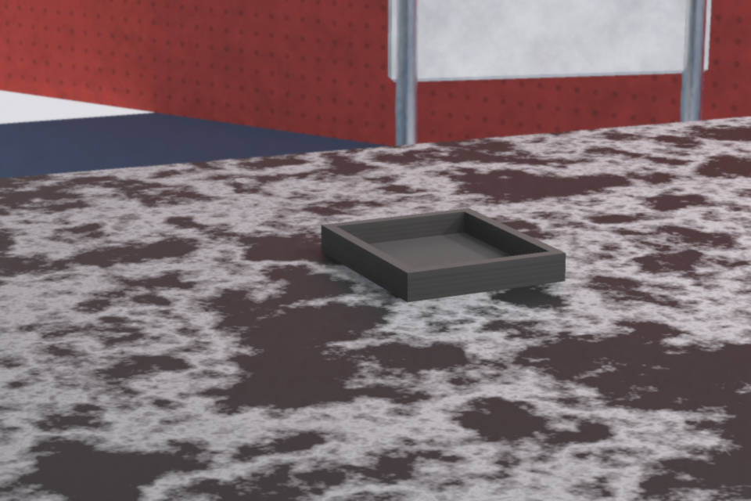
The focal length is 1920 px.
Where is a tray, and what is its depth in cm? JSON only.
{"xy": [442, 254], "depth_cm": 98.5}
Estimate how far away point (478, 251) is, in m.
0.991
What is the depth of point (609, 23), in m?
2.461
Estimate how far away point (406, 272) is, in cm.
91.1
